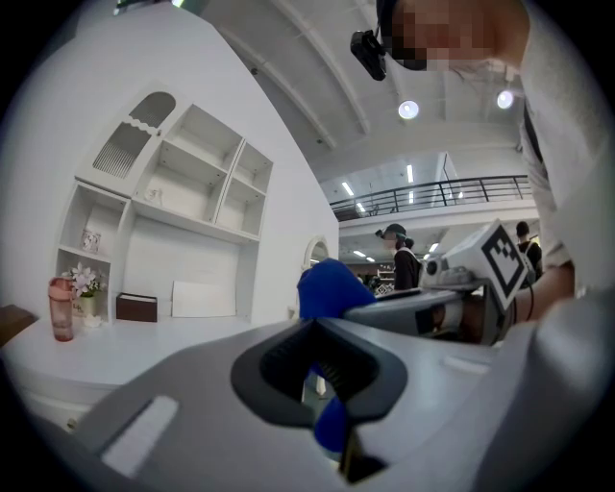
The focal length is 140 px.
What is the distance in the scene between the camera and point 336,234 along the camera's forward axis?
2448 millimetres

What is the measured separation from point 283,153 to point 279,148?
8.2 centimetres

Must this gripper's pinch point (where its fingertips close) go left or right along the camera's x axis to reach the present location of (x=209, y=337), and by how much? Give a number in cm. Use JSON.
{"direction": "left", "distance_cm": 44.3}

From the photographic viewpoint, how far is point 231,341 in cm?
6.3

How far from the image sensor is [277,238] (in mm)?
1285

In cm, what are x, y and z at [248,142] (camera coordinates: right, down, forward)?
(-41.5, -70.2, 80.5)

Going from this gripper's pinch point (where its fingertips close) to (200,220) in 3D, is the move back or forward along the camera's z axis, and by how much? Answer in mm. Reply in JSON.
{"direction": "forward", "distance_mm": 483}

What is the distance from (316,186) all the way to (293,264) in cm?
121.2

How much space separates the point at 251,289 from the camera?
828 mm

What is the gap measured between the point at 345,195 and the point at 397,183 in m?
2.255

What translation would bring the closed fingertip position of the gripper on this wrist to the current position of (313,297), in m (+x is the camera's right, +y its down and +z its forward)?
(-0.005, -0.009, 0.012)

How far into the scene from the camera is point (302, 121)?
3.812m

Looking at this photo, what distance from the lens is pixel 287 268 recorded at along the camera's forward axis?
4.529ft

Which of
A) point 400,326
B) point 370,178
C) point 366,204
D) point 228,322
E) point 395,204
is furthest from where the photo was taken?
point 370,178

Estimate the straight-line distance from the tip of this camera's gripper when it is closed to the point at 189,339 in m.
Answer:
0.662

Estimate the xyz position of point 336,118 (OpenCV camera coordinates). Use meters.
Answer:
(0.879, -4.204, 3.769)

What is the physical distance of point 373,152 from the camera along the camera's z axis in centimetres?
443.5

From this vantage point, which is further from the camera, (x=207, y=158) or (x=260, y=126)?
(x=260, y=126)

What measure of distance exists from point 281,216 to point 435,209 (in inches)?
150.11

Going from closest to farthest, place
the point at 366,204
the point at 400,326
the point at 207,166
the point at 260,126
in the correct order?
1. the point at 400,326
2. the point at 207,166
3. the point at 260,126
4. the point at 366,204

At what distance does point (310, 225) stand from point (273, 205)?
0.628 metres

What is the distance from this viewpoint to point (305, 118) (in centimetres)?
371.9

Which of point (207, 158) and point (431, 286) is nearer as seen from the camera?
point (431, 286)

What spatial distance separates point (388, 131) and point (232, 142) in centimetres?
551.9

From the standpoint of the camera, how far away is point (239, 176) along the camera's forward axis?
1.004 m

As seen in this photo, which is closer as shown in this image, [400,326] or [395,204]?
[400,326]

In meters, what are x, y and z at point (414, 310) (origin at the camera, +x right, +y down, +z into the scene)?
(0.077, 0.047, 0.087)
